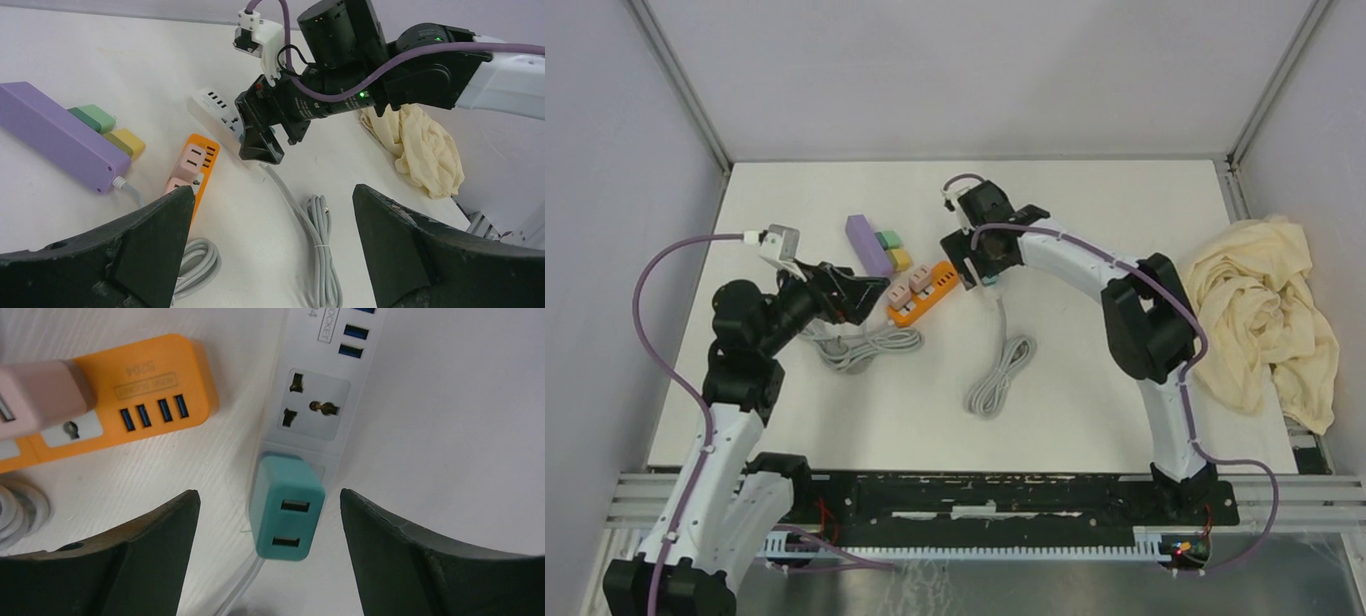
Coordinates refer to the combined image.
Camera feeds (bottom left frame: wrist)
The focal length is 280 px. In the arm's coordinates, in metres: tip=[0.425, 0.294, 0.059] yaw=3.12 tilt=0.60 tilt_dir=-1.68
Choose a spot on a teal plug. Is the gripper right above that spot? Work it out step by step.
Teal plug: pixel (286, 507)
Spot straight below the gripper: (268, 494)
Gap right in the picture ≈ 0.006 m
Gap up in the picture ≈ 0.006 m, after correcting for the viewing angle (in raw pixels, the point is below the landing spot)
Picture right, in the arm's axes = (cos(yaw), sin(yaw)) = (cos(3.12), sin(3.12)) = (-1.000, 0.022)
Picture up, in the arm's axes = (-sin(yaw), cos(yaw)) = (-0.022, -1.000)
Move = gap right * picture right + gap up * picture up = 0.006 * (-1.000, 0.022) + 0.006 * (-0.022, -1.000) = (-0.006, -0.006) m
Target = tip + move = (0.425, 0.294) + (-0.006, -0.006) = (0.419, 0.288) m
Distance to move = sqrt((-0.006)^2 + (-0.006)^2) = 0.008 m
Lined up (within 0.02 m)? 0.008 < 0.02, so yes
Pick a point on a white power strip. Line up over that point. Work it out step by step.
White power strip: pixel (321, 385)
Spot straight below the gripper: (268, 494)
Gap right in the picture ≈ 0.030 m
Gap up in the picture ≈ 0.056 m
Picture right, in the arm's axes = (cos(yaw), sin(yaw)) = (cos(3.12), sin(3.12)) = (-1.000, 0.022)
Picture up, in the arm's axes = (-sin(yaw), cos(yaw)) = (-0.022, -1.000)
Move = gap right * picture right + gap up * picture up = 0.030 * (-1.000, 0.022) + 0.056 * (-0.022, -1.000) = (-0.031, -0.055) m
Target = tip + move = (0.425, 0.294) + (-0.031, -0.055) = (0.394, 0.239) m
Distance to move = sqrt((-0.031)^2 + (-0.055)^2) = 0.063 m
Lined up before the move (within 0.02 m)? 0.063 >= 0.02, so no
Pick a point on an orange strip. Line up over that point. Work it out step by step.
Orange strip: pixel (129, 404)
Spot straight below the gripper: (268, 494)
Gap right in the picture ≈ -0.074 m
Gap up in the picture ≈ 0.046 m
Picture right, in the arm's axes = (cos(yaw), sin(yaw)) = (cos(3.12), sin(3.12)) = (-1.000, 0.022)
Picture up, in the arm's axes = (-sin(yaw), cos(yaw)) = (-0.022, -1.000)
Move = gap right * picture right + gap up * picture up = -0.074 * (-1.000, 0.022) + 0.046 * (-0.022, -1.000) = (0.073, -0.048) m
Target = tip + move = (0.425, 0.294) + (0.073, -0.048) = (0.498, 0.246) m
Distance to move = sqrt(0.073^2 + (-0.048)^2) = 0.087 m
Lined up before the move (within 0.02 m)? 0.087 >= 0.02, so no
